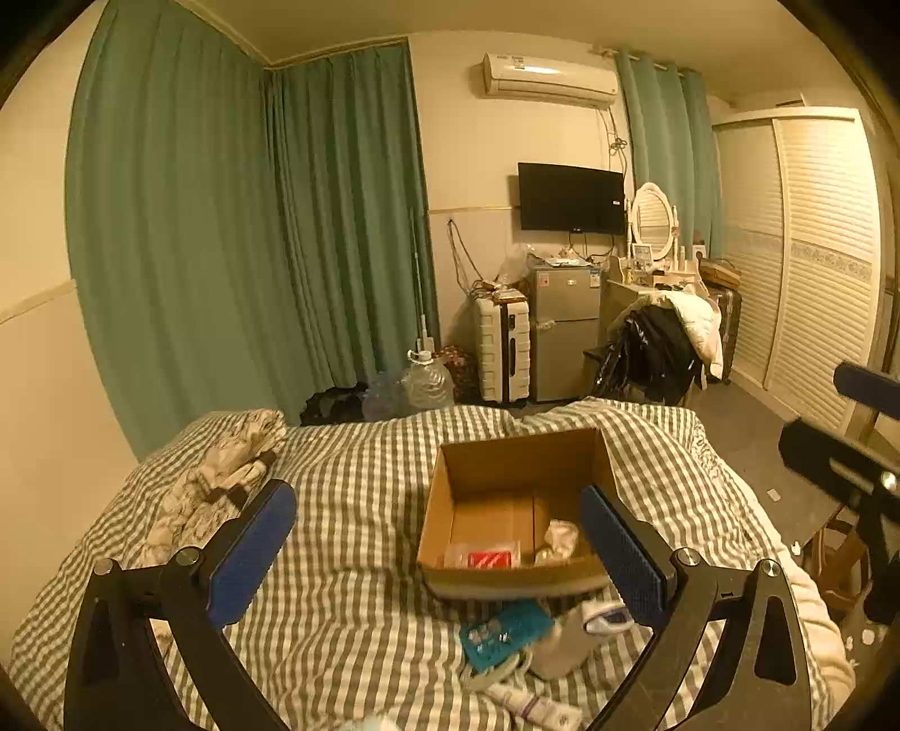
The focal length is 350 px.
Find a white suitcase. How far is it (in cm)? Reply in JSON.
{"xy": [501, 323], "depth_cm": 180.5}
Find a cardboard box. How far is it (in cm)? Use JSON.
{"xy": [495, 491], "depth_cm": 50.3}
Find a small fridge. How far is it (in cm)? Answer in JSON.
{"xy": [563, 293], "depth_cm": 179.5}
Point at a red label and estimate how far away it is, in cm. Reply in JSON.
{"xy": [479, 559], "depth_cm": 35.8}
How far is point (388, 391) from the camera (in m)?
1.93
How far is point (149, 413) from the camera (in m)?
0.84
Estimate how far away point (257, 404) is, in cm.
153.6
